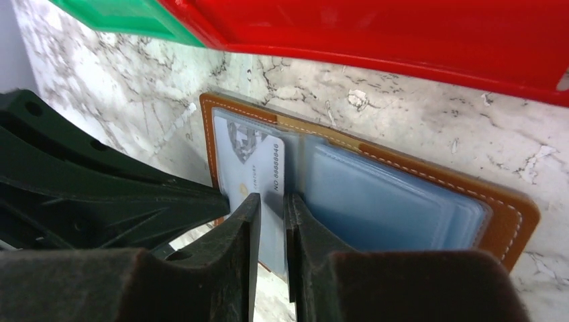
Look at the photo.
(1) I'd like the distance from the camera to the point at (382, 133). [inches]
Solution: The distance from the camera to the point at (382, 133) is 4.3 inches.
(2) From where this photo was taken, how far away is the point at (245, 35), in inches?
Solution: The range from the camera to the point at (245, 35) is 3.5 inches.
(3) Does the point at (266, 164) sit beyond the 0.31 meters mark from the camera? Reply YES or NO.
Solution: NO
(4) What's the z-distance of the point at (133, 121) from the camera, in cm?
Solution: Relative to the camera, the point at (133, 121) sits at a depth of 26.5 centimeters.
